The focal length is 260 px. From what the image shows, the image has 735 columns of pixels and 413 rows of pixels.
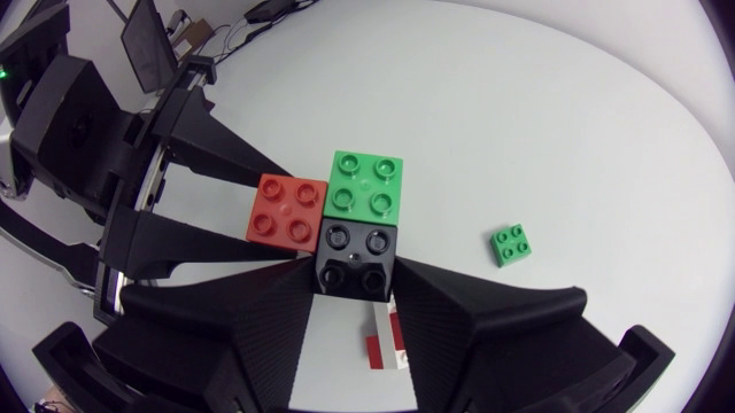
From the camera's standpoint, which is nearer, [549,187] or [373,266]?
[373,266]

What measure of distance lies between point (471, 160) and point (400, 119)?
0.114m

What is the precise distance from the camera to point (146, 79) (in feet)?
2.648

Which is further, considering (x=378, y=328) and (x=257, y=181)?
(x=378, y=328)

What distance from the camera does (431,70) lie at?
375mm

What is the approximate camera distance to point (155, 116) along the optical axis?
99mm

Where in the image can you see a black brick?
(358, 255)

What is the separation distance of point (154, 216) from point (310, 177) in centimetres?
26.2

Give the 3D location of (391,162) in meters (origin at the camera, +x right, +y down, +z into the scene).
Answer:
(0.014, -0.013, 0.112)

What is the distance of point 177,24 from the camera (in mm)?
802

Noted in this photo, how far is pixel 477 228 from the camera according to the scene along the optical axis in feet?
0.802

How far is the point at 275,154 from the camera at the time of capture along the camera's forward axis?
0.391m

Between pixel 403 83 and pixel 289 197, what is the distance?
1.099ft

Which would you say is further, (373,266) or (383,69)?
(383,69)

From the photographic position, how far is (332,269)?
0.325 ft

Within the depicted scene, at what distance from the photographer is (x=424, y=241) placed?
0.845 feet

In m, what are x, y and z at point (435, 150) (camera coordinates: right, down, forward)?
(0.094, -0.051, 0.303)

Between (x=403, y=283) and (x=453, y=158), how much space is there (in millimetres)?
236
